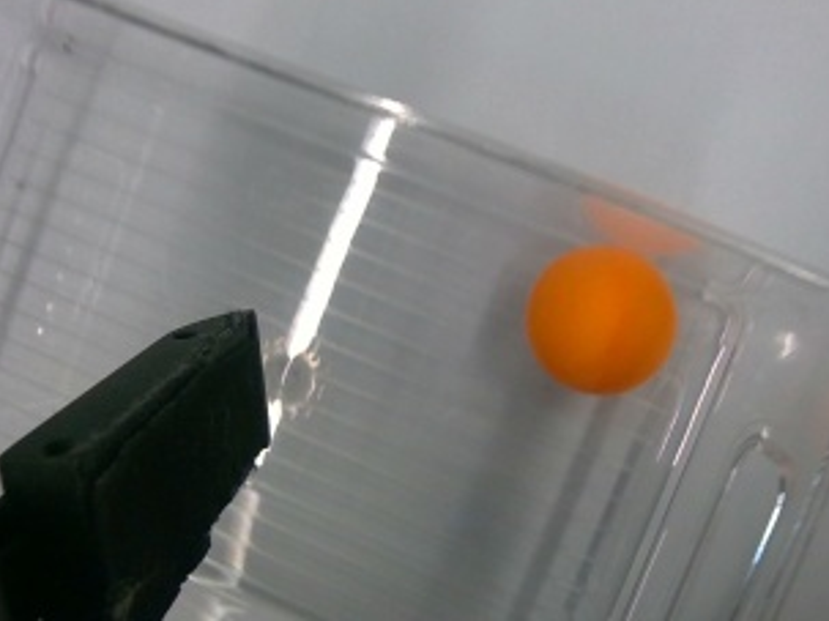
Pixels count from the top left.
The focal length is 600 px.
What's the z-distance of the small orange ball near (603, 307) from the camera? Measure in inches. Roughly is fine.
Its depth is about 6 inches.
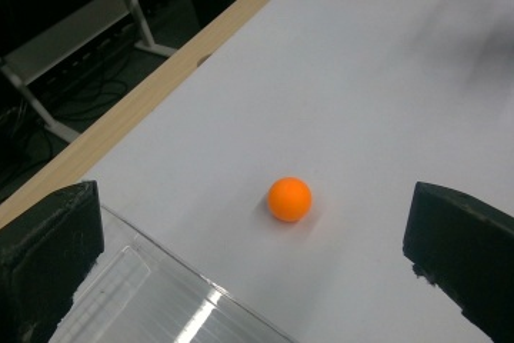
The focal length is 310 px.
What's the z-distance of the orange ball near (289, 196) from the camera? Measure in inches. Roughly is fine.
Its depth is about 11 inches.
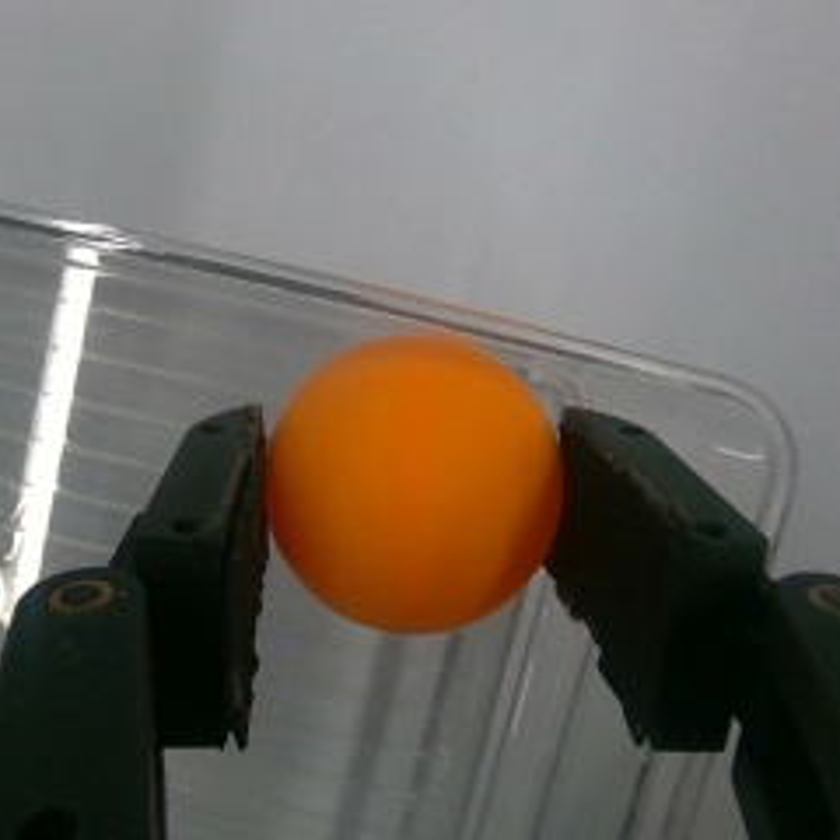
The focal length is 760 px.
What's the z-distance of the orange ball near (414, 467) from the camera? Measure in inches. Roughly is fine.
Its depth is about 3 inches.
